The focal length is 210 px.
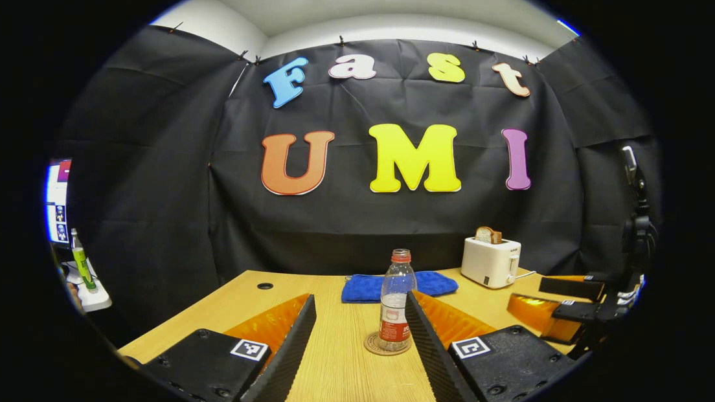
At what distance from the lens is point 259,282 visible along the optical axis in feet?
1.786

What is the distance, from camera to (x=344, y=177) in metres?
0.684

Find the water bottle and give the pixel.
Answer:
(395, 300)

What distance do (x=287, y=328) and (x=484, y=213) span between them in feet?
2.425

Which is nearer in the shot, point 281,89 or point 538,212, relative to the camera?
point 538,212

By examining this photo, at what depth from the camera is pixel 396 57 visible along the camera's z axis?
2.310ft

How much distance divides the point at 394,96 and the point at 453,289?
2.522 ft

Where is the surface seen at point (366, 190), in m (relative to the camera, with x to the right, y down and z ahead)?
(0.029, -0.039, 0.674)

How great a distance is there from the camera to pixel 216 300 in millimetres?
380

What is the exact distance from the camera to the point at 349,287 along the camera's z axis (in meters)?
0.523

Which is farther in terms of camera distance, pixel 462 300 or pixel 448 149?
pixel 448 149

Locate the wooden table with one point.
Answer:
[345, 388]

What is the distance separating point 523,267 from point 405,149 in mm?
721

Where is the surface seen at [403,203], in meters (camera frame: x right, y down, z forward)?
(0.152, 0.009, 0.660)

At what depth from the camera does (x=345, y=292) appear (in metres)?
0.489

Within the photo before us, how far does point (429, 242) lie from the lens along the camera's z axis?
0.651 m

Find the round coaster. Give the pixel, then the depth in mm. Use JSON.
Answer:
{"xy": [374, 349], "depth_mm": 262}

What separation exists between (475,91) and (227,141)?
1062 mm

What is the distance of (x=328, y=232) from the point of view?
664mm

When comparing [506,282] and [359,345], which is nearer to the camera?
[359,345]
